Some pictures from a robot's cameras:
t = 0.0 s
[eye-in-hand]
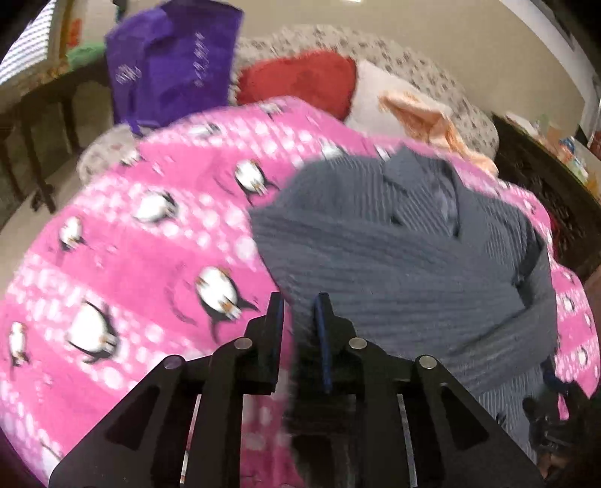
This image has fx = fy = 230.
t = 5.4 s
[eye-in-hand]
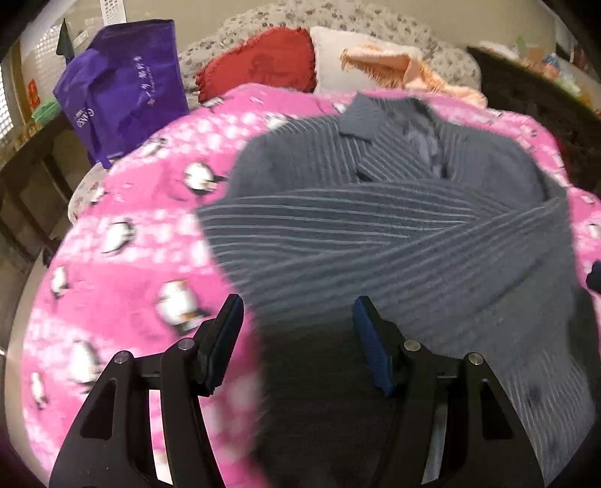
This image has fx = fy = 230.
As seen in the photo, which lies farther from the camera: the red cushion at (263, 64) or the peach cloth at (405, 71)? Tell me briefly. The red cushion, by depth.
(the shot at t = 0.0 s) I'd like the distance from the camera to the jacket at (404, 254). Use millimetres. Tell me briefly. It's roughly 209 millimetres from the lens.
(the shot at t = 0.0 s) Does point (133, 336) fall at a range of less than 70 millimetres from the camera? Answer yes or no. no
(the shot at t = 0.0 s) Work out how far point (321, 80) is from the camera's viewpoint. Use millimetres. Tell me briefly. About 627 millimetres from the camera.
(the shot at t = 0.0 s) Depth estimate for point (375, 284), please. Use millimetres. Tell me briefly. 180 millimetres.
